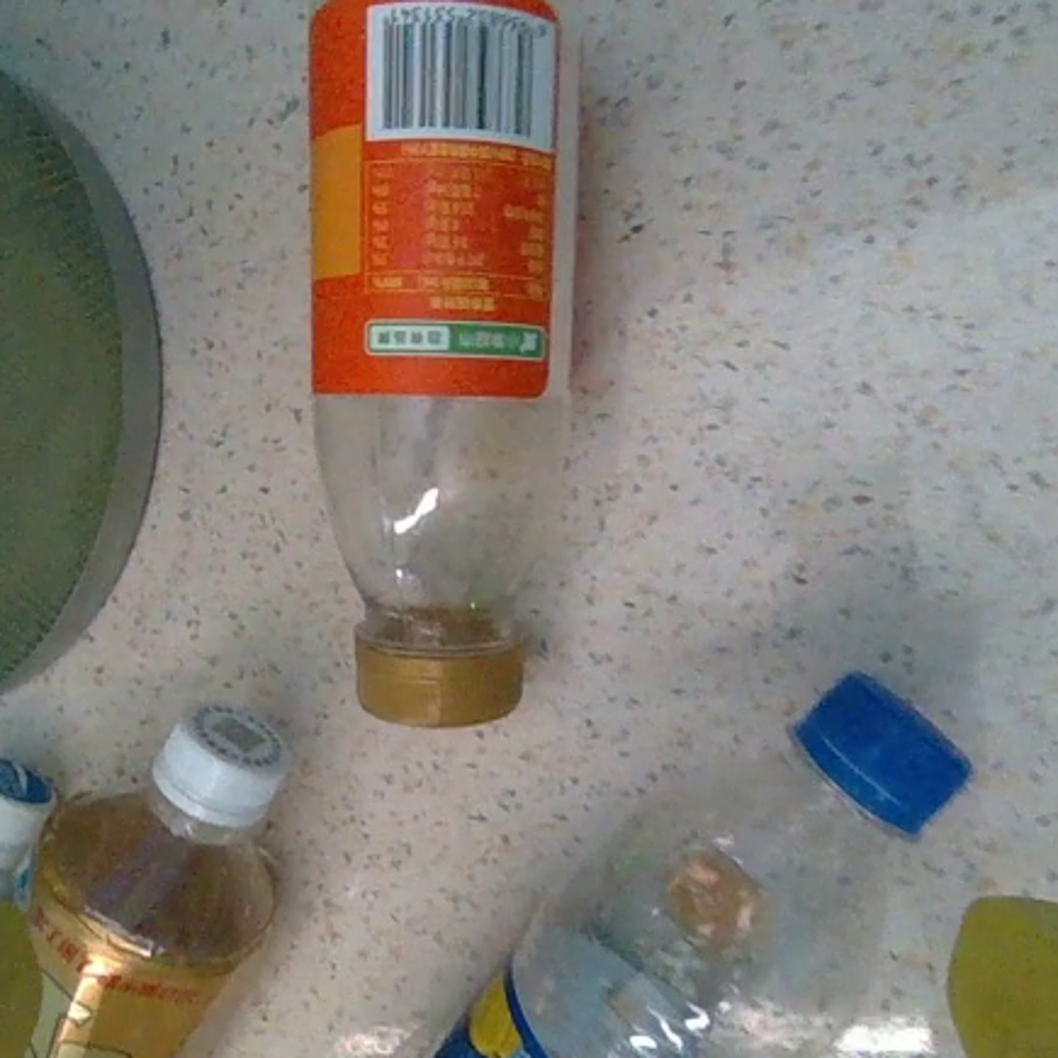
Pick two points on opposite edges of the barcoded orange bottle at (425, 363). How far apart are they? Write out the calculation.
Physical size ≈ 5.3 cm
Opposite edges: (314, 363), (567, 363)
Size in pixels = 567 − 314 = 253 px
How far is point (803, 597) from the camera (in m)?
0.219
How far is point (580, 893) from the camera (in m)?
0.219
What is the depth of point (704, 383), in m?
0.223
